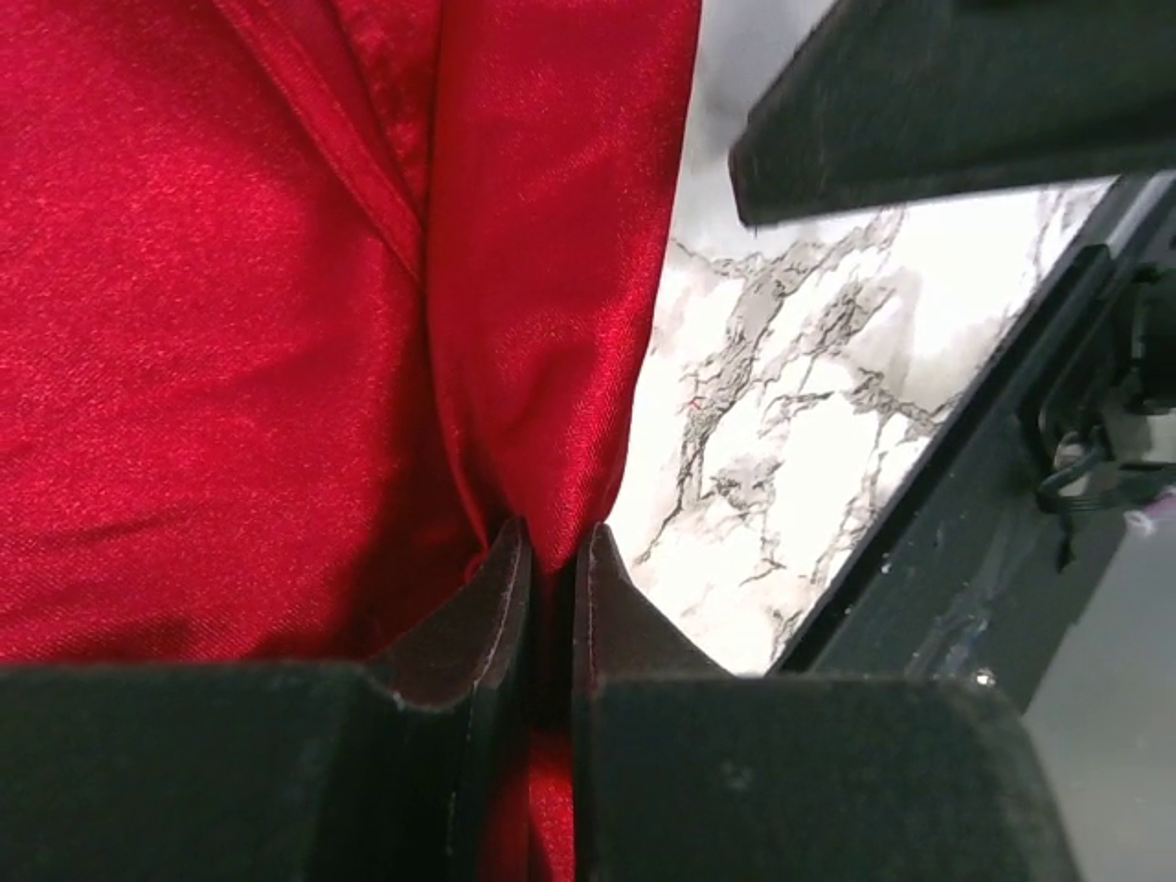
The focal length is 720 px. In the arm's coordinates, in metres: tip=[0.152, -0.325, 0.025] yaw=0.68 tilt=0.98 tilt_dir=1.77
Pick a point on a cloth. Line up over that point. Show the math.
Cloth: pixel (333, 265)
Where the gripper would land: (538, 534)
Error right in the image ≈ -0.044 m
Error up in the image ≈ 0.052 m
Image right, in the arm's axes = (cos(yaw), sin(yaw)) = (cos(0.68), sin(0.68)) = (0.778, 0.629)
Image up, in the arm's axes = (-sin(yaw), cos(yaw)) = (-0.629, 0.778)
Move = error right · image right + error up · image up = -0.044 · (0.778, 0.629) + 0.052 · (-0.629, 0.778) = (-0.067, 0.013) m
Target = tip + move = (0.152, -0.325) + (-0.067, 0.013) = (0.085, -0.312) m
Length of the move = √((-0.067)² + 0.013²) = 0.068 m
Lined up to begin with (within 0.02 m)? 0.068 ≥ 0.02, so no
